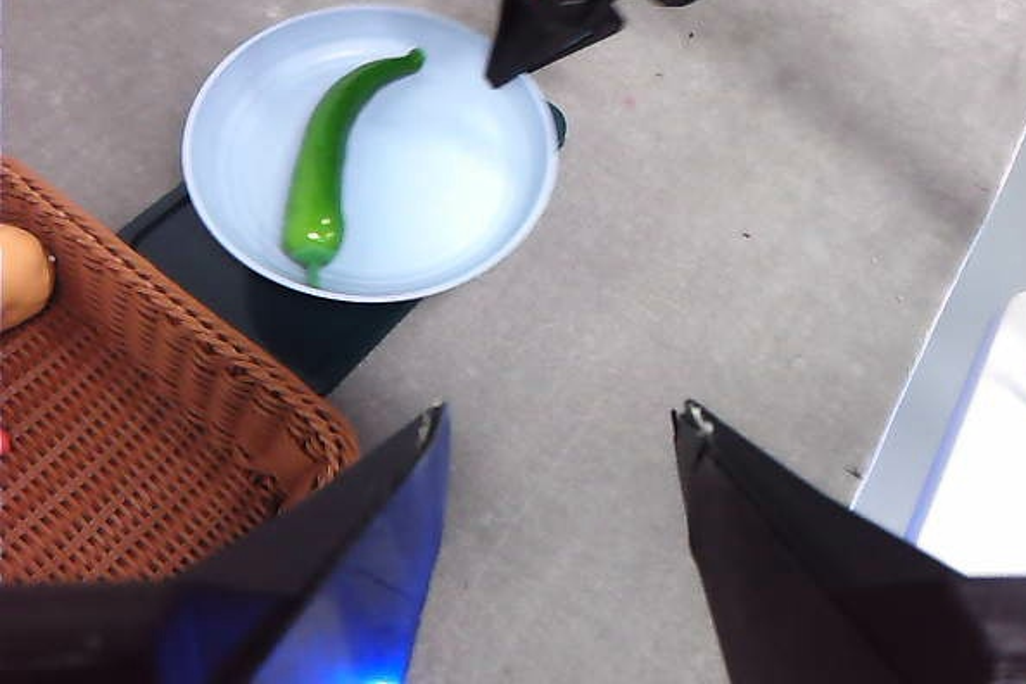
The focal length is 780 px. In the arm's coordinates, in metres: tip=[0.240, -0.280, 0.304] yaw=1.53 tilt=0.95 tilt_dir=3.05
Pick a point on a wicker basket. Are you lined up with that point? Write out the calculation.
Wicker basket: at (163, 434)
Spot straight below the gripper: (527, 670)
Gap right in the picture: about -0.187 m
Gap up in the picture: about 0.104 m
Picture right, in the arm's axes = (cos(yaw), sin(yaw)) = (cos(1.53), sin(1.53)) = (0.041, 0.999)
Picture up, in the arm's axes = (-sin(yaw), cos(yaw)) = (-0.999, 0.041)
Move = gap right * picture right + gap up * picture up = -0.187 * (0.041, 0.999) + 0.104 * (-0.999, 0.041) = (-0.112, -0.183) m
New position = tip + move = (0.240, -0.280) + (-0.112, -0.183) = (0.128, -0.463) m
Length of the move = sqrt((-0.112)^2 + (-0.183)^2) = 0.215 m
Lined up (within 0.02 m)? 0.215 >= 0.02, so no
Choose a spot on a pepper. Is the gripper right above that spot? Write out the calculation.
Pepper: at (313, 221)
Spot straight below the gripper: (527, 670)
Gap right in the picture: about -0.126 m
Gap up in the picture: about 0.219 m
Picture right, in the arm's axes = (cos(yaw), sin(yaw)) = (cos(1.53), sin(1.53)) = (0.041, 0.999)
Picture up, in the arm's axes = (-sin(yaw), cos(yaw)) = (-0.999, 0.041)
Move = gap right * picture right + gap up * picture up = -0.126 * (0.041, 0.999) + 0.219 * (-0.999, 0.041) = (-0.224, -0.117) m
New position = tip + move = (0.240, -0.280) + (-0.224, -0.117) = (0.016, -0.397) m
Length of the move = sqrt((-0.224)^2 + (-0.117)^2) = 0.253 m
Lined up (within 0.02 m)? 0.253 >= 0.02, so no
